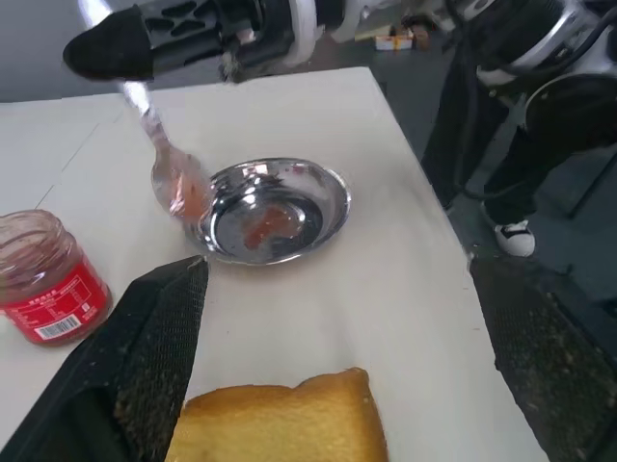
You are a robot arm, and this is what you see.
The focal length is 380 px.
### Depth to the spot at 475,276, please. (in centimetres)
Roughly 10.0 centimetres

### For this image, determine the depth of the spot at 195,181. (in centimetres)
Roughly 20.6 centimetres

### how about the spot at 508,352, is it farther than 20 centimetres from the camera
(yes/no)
No

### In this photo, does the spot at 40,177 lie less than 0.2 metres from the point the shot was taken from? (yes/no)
No

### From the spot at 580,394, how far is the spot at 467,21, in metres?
Roughly 0.234 metres

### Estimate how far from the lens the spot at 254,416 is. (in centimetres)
Roughly 18.9 centimetres

